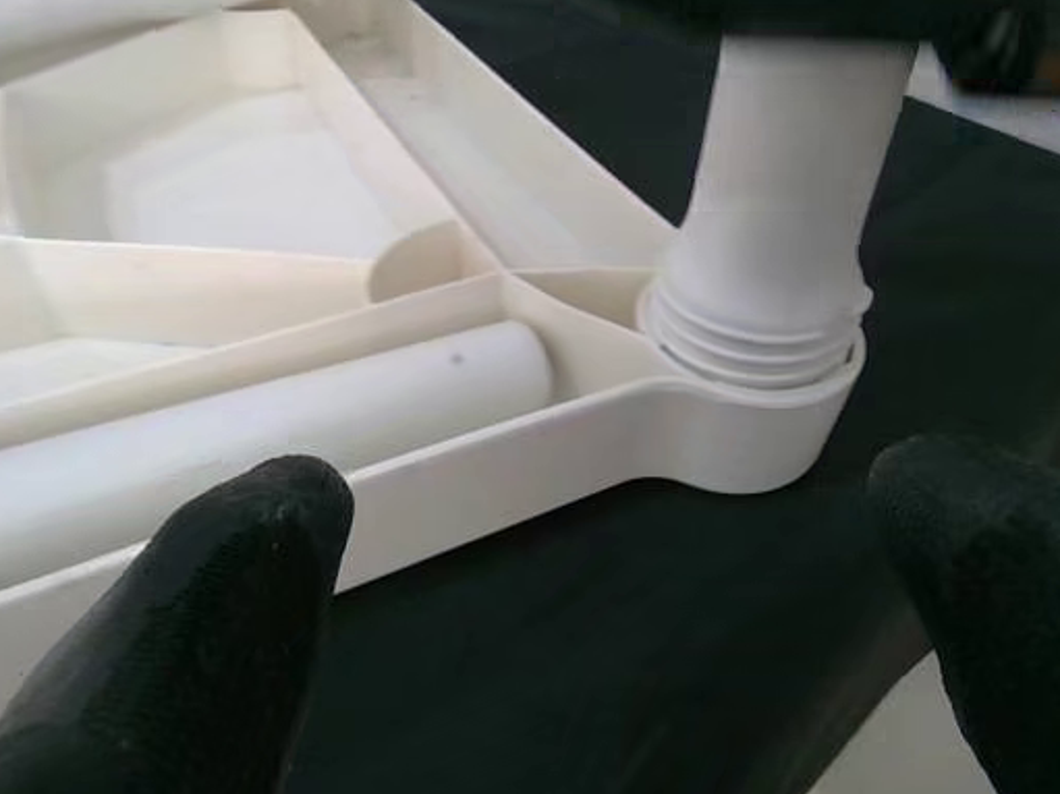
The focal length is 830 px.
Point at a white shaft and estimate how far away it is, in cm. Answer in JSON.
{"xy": [758, 299], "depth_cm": 17.0}
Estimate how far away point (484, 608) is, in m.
0.184
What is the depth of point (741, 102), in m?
0.145
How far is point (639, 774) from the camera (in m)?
0.165
